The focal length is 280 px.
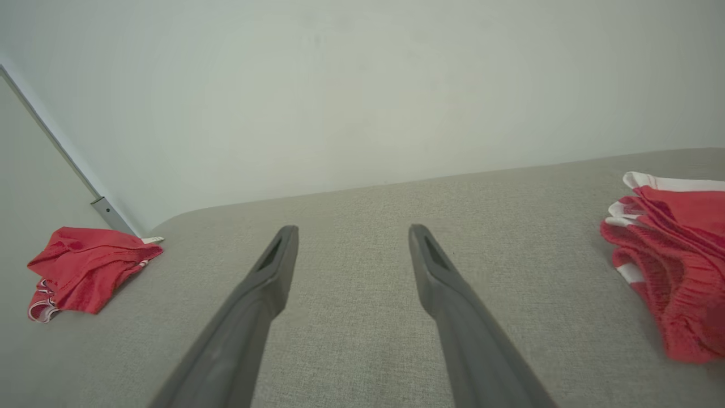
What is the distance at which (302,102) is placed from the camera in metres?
0.58

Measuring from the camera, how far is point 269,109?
608mm

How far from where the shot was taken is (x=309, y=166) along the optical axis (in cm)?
66.1

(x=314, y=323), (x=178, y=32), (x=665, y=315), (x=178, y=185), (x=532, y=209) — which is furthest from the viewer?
(x=178, y=185)

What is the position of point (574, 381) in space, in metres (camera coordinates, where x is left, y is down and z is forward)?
(-0.130, 0.110, 0.162)

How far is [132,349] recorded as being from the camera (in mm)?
282

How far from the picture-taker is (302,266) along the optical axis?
31.1 centimetres

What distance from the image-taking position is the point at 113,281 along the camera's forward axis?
373 millimetres

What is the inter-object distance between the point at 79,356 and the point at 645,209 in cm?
56.3

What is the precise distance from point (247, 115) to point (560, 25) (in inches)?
24.07

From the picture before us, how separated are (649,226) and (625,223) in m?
0.01

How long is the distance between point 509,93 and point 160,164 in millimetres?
889

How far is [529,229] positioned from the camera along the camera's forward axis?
272 mm

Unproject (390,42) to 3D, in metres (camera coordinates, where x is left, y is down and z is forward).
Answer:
(-0.053, -0.280, 0.482)

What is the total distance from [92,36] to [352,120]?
2.150ft

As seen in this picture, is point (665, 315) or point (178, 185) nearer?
point (665, 315)

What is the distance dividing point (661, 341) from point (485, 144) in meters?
0.42

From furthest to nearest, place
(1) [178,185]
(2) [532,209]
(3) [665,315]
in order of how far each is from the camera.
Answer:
1. (1) [178,185]
2. (2) [532,209]
3. (3) [665,315]

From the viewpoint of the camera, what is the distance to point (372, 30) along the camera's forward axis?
0.48 metres

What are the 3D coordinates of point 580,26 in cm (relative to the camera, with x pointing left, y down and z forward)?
(-33.7, -26.8, 40.5)

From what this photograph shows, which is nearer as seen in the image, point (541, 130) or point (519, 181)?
point (519, 181)

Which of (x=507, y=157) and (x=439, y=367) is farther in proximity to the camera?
(x=507, y=157)

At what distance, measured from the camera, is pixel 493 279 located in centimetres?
23.3
